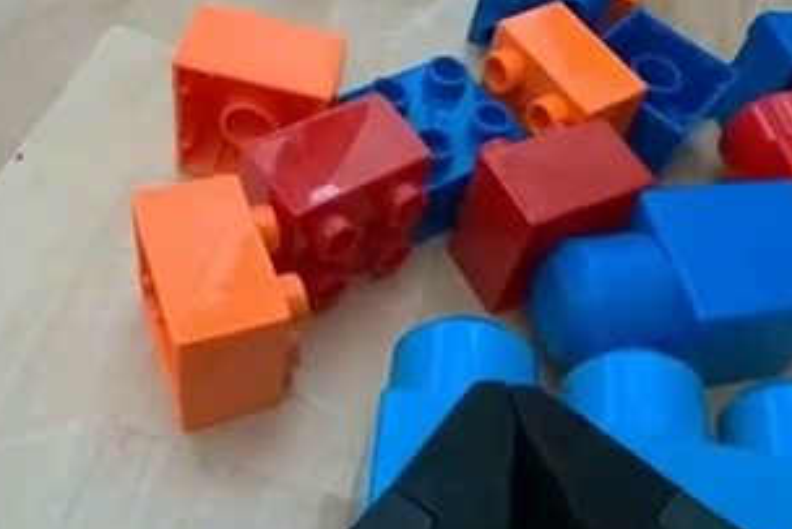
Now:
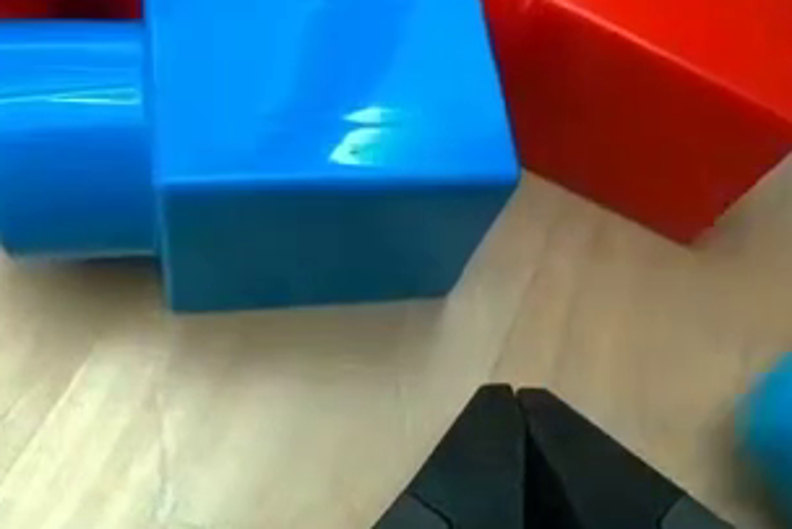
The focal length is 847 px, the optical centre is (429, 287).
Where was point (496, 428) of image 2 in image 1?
on the gripper
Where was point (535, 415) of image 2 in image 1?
on the gripper
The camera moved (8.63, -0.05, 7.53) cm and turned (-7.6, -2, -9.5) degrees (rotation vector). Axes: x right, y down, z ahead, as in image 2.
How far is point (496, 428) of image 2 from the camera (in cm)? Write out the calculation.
Same point in image 1: it moves with the camera, so can't triangulate
Estimated depth ≈ 8.8 cm
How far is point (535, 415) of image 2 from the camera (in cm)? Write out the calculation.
Same point in image 1: it moves with the camera, so can't triangulate
Estimated depth ≈ 9.2 cm
